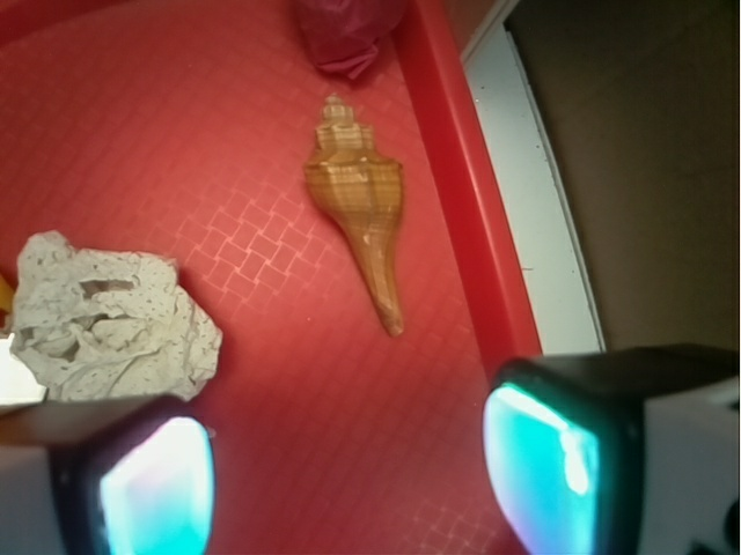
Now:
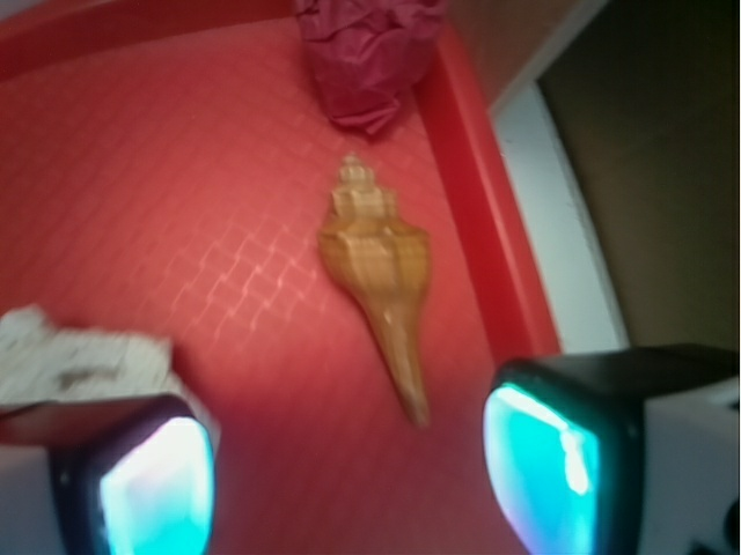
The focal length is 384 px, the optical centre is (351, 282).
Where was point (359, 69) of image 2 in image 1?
[338, 17]
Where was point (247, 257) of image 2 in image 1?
[242, 190]
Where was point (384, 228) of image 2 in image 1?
[362, 158]
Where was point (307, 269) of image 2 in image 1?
[296, 202]
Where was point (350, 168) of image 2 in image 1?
[332, 106]
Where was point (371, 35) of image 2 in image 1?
out of view
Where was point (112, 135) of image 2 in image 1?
[118, 83]
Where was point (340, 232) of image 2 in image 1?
[323, 162]
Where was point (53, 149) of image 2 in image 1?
[65, 97]
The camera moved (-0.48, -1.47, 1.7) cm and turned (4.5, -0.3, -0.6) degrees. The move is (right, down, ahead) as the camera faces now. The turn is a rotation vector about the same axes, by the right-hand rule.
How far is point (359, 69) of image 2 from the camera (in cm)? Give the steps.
Match in image 1: (338, 17)
Lens distortion: too large to triangulate
Depth ≈ 10.9 cm
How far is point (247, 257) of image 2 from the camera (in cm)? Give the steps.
Match in image 1: (242, 190)
Lens distortion: small
Without the rotation = (242, 190) rotated by (-4.5, 0.3, 0.6) degrees = (247, 220)
Parallax in y = 220 - 257 = -37 px
Pixels from centre = 220 - 282 = -62 px
Depth = (focal length * move down - pixels from centre * move ahead) / parallax = (384 * (-1.47) - (-62) * 1.7) / (-37) = (-564.48 - (-105.4)) / (-37) = -459.08 / (-37) = 12.4 cm
